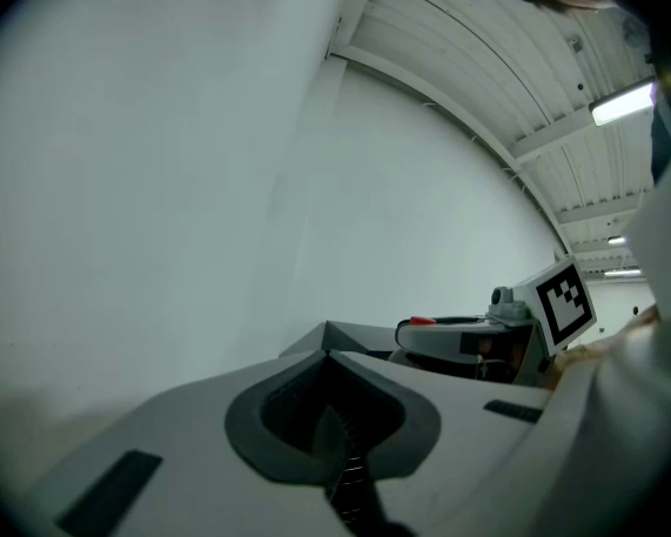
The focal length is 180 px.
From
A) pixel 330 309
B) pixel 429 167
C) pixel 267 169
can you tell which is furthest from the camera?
pixel 429 167

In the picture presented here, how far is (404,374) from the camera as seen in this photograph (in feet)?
0.249

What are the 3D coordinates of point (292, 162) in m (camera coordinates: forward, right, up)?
(0.658, -0.176, 0.442)

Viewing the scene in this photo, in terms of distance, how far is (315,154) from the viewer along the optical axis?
0.700 meters

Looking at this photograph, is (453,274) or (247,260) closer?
(247,260)

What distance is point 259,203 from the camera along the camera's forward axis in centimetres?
51.8

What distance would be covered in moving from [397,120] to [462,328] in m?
1.357

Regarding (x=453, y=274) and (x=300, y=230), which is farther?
(x=453, y=274)

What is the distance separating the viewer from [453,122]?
1.176 meters

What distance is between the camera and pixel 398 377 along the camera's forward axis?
0.072 m

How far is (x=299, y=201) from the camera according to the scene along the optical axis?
65.8cm

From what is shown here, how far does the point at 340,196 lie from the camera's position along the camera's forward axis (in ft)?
2.549

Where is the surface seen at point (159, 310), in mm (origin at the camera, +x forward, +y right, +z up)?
(184, -252, -63)

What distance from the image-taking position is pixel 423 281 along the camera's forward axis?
0.891 m

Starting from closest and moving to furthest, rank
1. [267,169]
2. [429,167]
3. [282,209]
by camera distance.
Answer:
[267,169]
[282,209]
[429,167]

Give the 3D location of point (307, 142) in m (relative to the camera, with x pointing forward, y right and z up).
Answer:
(0.690, -0.119, 0.567)

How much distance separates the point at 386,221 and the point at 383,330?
0.508 metres

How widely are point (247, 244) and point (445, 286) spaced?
102.4 cm

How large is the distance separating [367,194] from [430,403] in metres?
0.882

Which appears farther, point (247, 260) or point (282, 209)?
point (282, 209)

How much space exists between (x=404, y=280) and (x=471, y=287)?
586mm

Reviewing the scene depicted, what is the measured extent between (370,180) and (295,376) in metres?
0.930

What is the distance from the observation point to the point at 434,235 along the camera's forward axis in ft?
3.082
